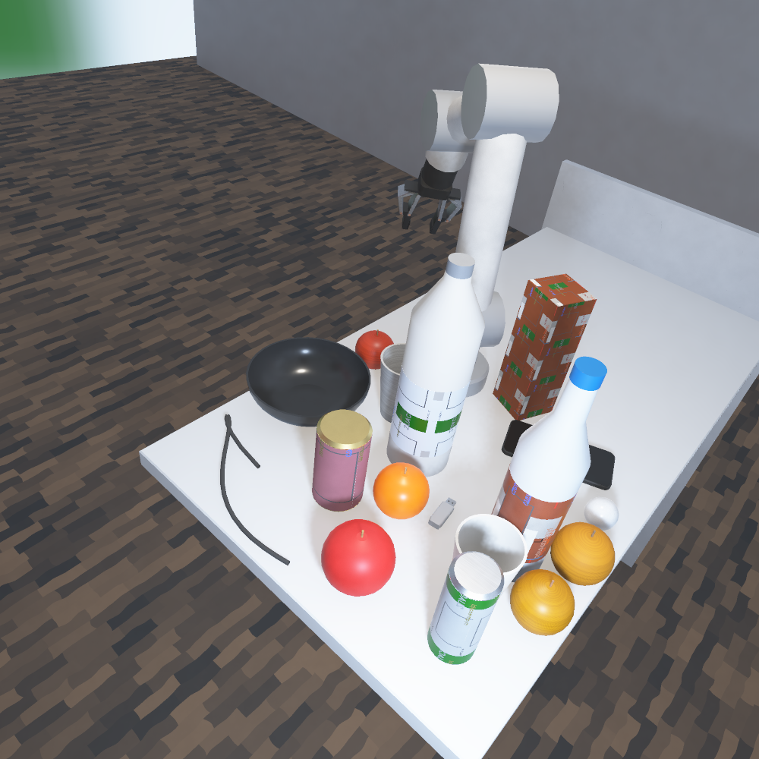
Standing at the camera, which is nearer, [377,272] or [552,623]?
[552,623]

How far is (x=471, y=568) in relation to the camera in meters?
0.598

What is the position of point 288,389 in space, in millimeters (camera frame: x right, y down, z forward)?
(-137, 16, 954)

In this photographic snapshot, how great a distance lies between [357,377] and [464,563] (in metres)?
0.413

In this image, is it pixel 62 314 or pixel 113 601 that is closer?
pixel 113 601

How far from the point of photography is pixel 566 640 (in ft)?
5.244

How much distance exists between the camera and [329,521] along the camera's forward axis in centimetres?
78.2

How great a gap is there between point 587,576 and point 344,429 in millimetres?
323

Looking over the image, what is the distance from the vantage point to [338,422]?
744 mm

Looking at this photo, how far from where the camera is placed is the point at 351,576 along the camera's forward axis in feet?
2.176

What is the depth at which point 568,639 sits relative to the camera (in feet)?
5.251

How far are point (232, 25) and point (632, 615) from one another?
14.953 ft

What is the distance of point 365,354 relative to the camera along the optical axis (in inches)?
38.81

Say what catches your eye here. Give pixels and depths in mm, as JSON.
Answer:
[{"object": "bottle", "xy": [436, 370], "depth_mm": 736}, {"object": "ball", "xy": [601, 513], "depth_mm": 797}]

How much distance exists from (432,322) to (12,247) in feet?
8.510

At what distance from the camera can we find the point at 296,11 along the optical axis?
3.970m

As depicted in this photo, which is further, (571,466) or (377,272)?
(377,272)

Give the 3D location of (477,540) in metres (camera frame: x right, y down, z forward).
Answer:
(0.111, 0.183, 0.712)
